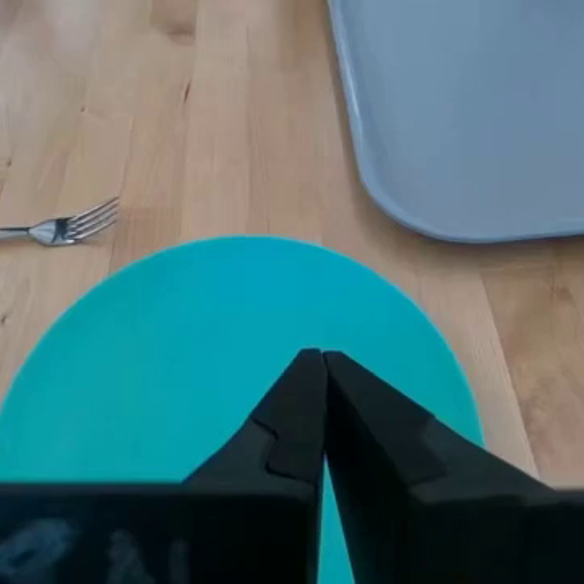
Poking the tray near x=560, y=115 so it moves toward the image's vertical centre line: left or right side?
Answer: right
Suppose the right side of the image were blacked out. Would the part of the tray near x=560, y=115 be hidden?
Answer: yes
